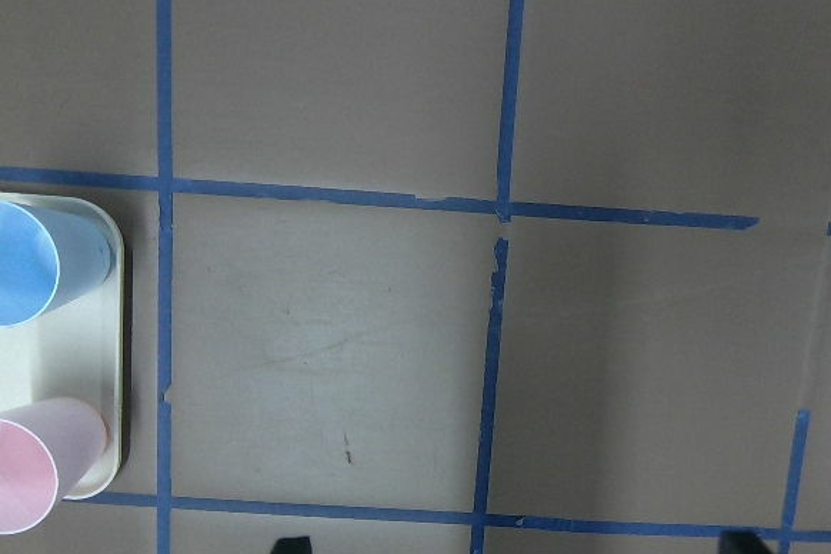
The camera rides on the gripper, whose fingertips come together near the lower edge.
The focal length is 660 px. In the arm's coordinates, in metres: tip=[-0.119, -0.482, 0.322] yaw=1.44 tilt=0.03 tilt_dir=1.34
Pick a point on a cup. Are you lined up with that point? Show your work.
Cup: at (52, 439)
Spot straight below the gripper: (469, 335)
Offset right in the image: about -0.269 m
Offset up in the image: about -0.048 m
Image right, in the arm's axes = (cos(yaw), sin(yaw)) = (cos(1.44), sin(1.44)) = (0.130, 0.991)
Image up, in the arm's axes = (-sin(yaw), cos(yaw)) = (-0.991, 0.130)
Move = offset right * image right + offset up * image up = -0.269 * (0.130, 0.991) + (-0.048) * (-0.991, 0.130) = (0.013, -0.273) m
Target = tip + move = (-0.119, -0.482) + (0.013, -0.273) = (-0.106, -0.755) m
Distance to move = sqrt(0.013^2 + (-0.273)^2) = 0.273 m
Lined up (within 0.02 m)? 0.273 >= 0.02, so no
